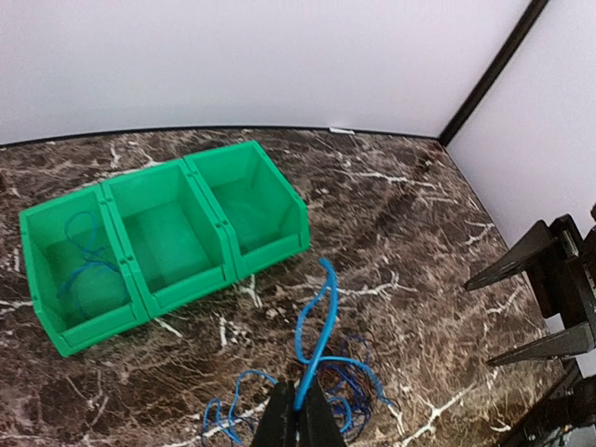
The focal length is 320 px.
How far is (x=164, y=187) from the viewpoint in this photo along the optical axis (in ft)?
1.431

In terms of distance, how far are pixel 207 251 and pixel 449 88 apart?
0.727 m

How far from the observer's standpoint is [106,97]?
1.583ft

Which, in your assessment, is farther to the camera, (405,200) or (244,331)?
(405,200)

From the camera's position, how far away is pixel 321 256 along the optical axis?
0.493 meters

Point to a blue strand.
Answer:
(86, 265)

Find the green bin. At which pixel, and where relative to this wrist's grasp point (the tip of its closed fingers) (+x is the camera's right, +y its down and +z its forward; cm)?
(265,256), offset (-3.5, -1.2, 32.9)

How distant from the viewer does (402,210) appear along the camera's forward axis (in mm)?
609

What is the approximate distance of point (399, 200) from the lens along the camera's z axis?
2.048 ft

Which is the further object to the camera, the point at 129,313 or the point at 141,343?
the point at 141,343

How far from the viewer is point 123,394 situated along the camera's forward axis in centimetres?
30.1

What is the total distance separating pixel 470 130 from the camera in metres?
0.806

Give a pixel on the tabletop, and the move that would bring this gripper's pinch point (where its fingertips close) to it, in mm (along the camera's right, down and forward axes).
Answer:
(419, 233), offset (248, -37, 495)

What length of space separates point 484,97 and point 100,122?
0.953m

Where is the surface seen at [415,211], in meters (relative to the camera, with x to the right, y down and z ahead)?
(0.256, -0.026, 0.619)

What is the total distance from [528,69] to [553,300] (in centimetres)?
71.4

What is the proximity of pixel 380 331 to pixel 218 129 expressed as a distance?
1.518ft

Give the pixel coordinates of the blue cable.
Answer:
[317,317]

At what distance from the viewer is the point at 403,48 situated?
585 millimetres

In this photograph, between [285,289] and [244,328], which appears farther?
[285,289]

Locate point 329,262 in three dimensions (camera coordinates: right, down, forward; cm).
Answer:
(5.7, 5.5, 46.4)
